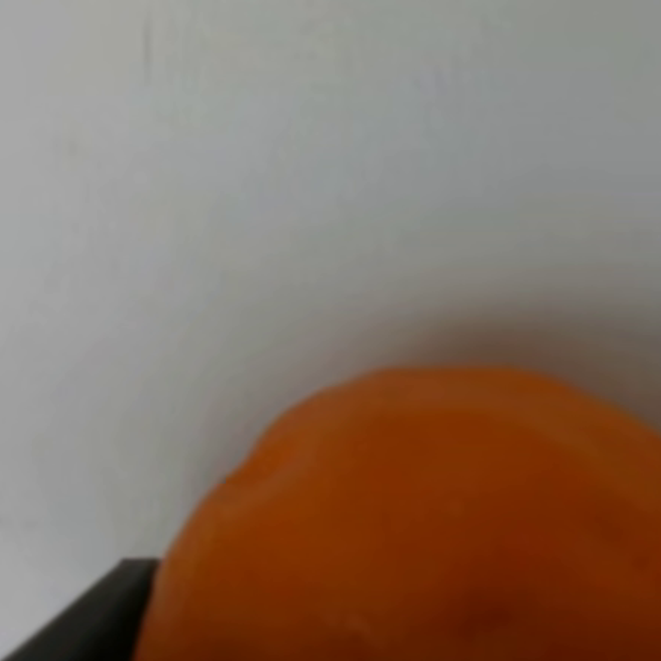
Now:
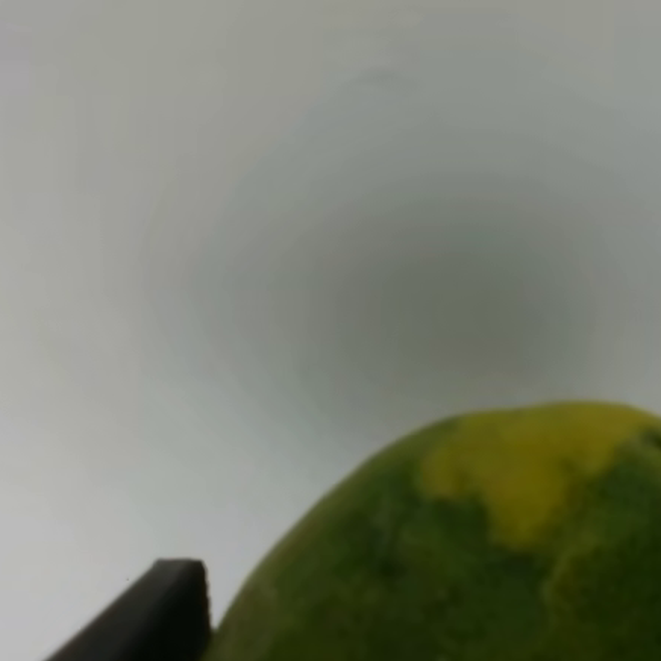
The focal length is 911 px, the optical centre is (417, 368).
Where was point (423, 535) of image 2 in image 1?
moved
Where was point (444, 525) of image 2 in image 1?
moved
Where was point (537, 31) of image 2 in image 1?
out of view
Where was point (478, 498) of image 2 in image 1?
moved
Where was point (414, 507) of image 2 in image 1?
moved
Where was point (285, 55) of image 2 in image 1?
out of view
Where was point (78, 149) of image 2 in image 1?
out of view
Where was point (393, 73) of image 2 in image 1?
out of view
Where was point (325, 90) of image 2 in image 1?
out of view
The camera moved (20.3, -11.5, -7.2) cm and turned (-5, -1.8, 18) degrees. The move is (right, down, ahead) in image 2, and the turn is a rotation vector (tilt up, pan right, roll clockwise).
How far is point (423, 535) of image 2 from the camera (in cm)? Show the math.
Match in image 1: it moved, so can't triangulate
Depth by eye ≈ 8.3 cm
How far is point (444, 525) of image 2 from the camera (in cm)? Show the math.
Match in image 1: it moved, so can't triangulate
Depth by eye ≈ 8.3 cm
